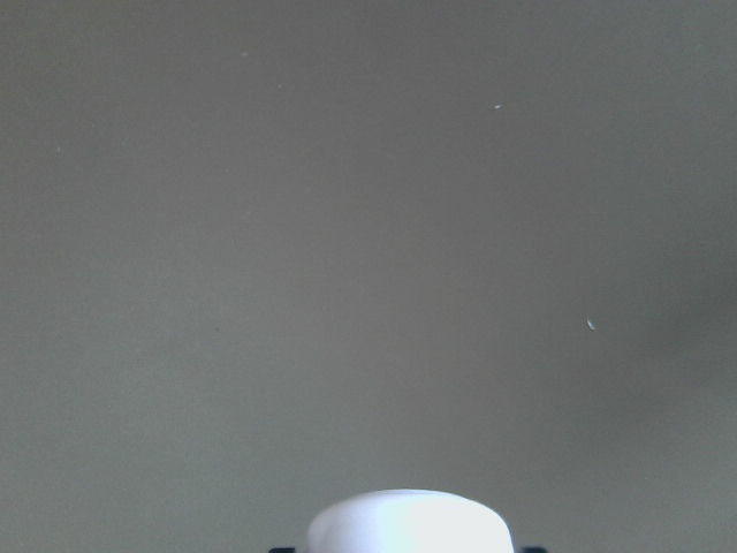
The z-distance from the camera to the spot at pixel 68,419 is 0.395 meters.
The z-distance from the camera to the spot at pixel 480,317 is 0.368 meters.
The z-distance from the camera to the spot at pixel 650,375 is 0.403 meters.
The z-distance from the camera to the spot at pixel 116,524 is 0.457 meters.
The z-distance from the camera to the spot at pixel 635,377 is 0.403 meters.
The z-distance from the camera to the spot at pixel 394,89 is 0.287 meters.
